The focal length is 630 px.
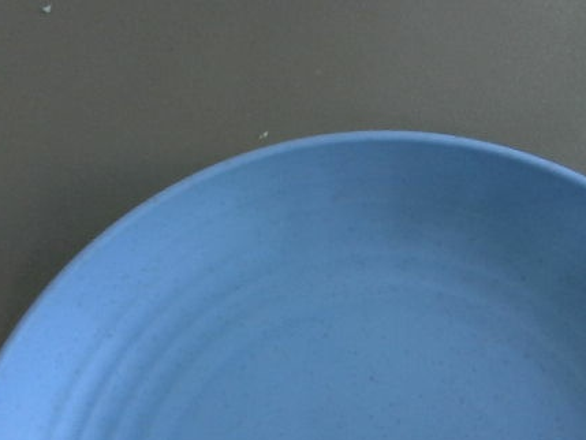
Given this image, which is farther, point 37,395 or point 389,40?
point 389,40

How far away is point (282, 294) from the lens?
7.27 inches

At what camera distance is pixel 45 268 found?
0.656ft

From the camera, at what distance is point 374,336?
0.183 m

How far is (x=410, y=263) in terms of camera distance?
182 mm

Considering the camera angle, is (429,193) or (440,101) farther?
(440,101)

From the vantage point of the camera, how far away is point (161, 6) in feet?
0.681

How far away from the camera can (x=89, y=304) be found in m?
0.174

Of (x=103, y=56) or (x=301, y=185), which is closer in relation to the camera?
(x=301, y=185)

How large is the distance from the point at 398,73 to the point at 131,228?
0.309ft

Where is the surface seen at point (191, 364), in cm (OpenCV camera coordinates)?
(-2.9, 4.1, 18.5)

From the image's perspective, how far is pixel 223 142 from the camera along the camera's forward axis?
200mm

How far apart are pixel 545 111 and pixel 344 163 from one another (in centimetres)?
6.9

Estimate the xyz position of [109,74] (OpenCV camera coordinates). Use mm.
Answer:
(-60, -47, 206)

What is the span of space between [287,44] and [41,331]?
0.366ft

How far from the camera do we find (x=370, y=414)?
181mm

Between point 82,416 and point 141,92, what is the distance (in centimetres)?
9.9

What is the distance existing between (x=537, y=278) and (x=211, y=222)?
0.303 ft

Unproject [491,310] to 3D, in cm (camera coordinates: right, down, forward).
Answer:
(5.6, 2.6, 17.9)

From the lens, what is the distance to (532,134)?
190 millimetres

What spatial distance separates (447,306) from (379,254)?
0.080 feet
